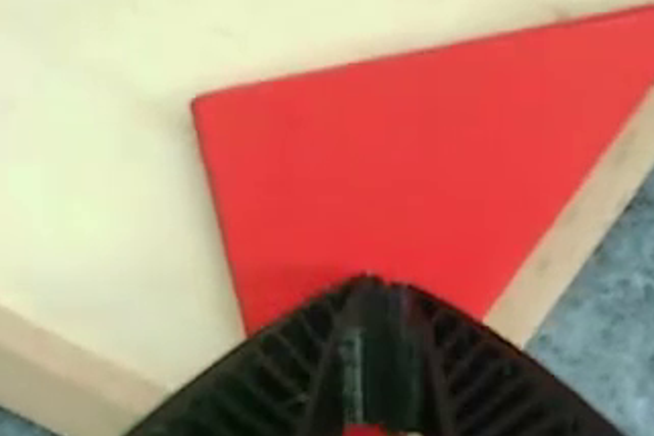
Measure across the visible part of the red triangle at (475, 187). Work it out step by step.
Physical span: about 3.6 cm
Opposite edges: (447, 45), (497, 295)
Apparent span = sqrt((497 - 447)^2 + (295 - 45)^2) = 255 px
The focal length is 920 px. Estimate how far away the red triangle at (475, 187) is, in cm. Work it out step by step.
Depth = focal length * physical span / apparent span = 920 * 3.6 / 255 = 13.0 cm
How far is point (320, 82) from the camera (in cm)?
12.0
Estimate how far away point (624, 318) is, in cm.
14.0
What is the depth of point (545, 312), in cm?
13.0
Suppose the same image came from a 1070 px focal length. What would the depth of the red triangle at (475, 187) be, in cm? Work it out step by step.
Depth = focal length * physical span / apparent span = 1070 * 3.6 / 255 = 15.1 cm
